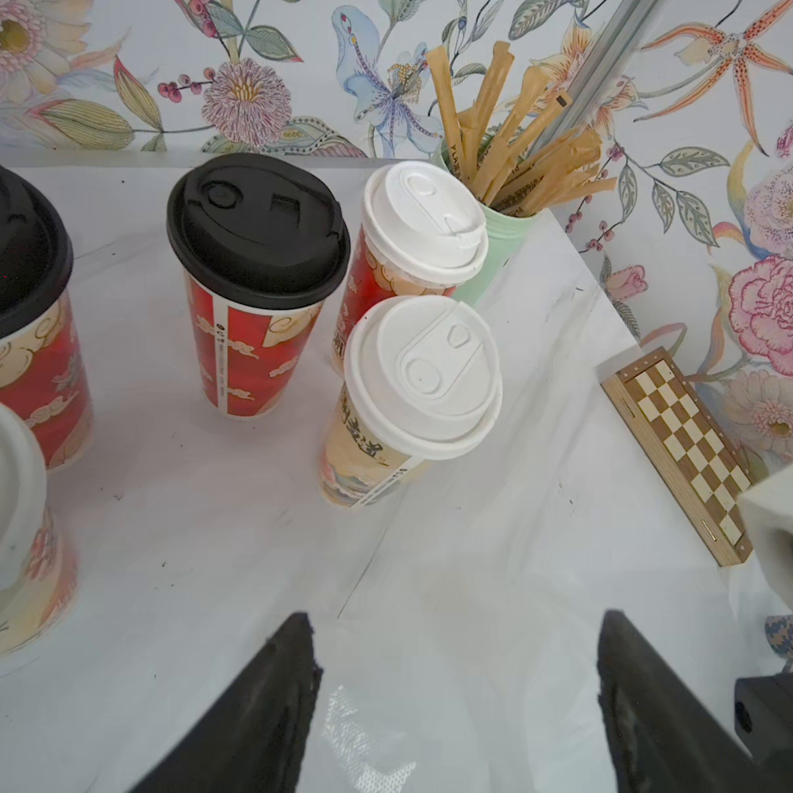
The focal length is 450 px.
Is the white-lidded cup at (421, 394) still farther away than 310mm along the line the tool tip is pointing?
No
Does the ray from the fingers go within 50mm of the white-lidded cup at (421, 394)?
Yes
